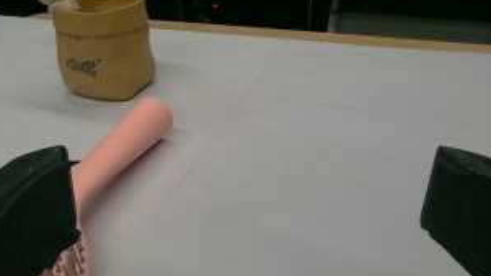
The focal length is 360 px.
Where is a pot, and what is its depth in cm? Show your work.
Position in the image: (103, 44)
Opposite edges: (58, 53), (149, 41)
Apparent size = √((149 - 58)² + (53 - 41)²) = 92 px
Physical size ≈ 7.7 cm
Distance = focal length · physical size / apparent size = 360 · 7.7 / 92 = 30.1 cm
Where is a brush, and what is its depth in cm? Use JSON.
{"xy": [110, 173], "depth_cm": 20.5}
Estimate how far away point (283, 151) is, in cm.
23.8
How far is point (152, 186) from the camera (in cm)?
21.5
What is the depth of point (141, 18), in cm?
29.0
